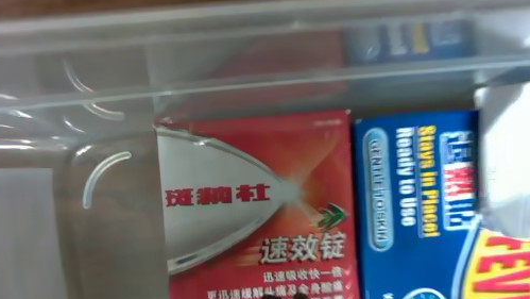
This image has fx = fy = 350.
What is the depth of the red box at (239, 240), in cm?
12.1
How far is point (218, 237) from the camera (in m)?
0.118
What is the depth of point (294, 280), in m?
0.120
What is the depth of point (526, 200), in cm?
11.9
